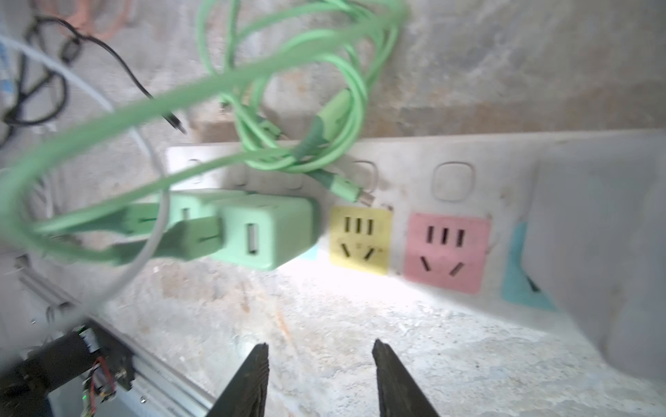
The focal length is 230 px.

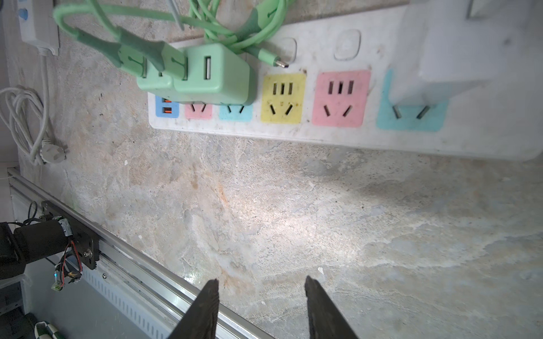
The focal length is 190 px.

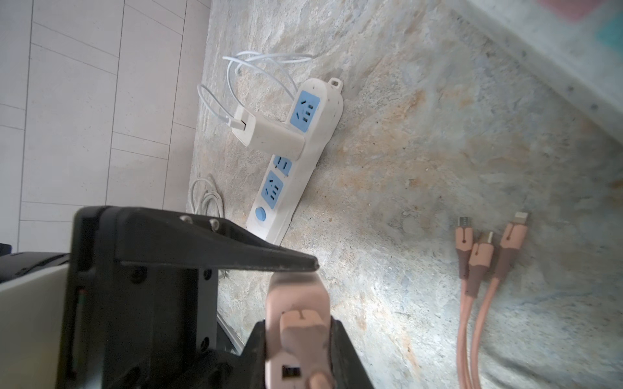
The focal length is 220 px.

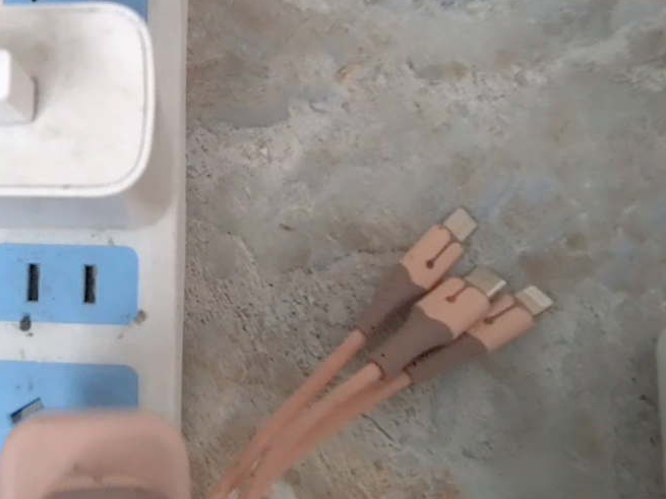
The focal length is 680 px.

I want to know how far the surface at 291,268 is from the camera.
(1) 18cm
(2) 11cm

1

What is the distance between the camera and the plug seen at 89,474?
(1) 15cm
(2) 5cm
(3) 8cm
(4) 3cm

3

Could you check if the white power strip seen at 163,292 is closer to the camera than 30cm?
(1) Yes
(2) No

1

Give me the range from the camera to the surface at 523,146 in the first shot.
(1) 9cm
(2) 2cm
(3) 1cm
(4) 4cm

1

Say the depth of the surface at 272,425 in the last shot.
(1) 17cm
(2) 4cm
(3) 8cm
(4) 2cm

1

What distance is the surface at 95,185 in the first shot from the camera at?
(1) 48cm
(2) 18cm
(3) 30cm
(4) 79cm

3

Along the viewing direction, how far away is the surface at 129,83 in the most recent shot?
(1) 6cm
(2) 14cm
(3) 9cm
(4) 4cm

3

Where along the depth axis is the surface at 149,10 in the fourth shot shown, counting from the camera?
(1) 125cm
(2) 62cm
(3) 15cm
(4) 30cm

3

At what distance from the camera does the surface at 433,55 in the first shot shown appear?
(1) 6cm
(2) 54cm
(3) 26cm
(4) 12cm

4

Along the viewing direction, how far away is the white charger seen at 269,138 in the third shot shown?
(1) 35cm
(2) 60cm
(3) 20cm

3

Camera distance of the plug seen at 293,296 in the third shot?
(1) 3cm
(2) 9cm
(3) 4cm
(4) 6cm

2

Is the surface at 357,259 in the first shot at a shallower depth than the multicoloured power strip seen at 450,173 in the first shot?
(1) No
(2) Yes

1

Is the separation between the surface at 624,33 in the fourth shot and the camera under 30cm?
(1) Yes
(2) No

1

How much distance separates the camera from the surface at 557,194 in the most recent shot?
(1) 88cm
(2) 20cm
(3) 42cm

2

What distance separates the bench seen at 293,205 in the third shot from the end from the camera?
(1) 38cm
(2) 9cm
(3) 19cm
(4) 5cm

3

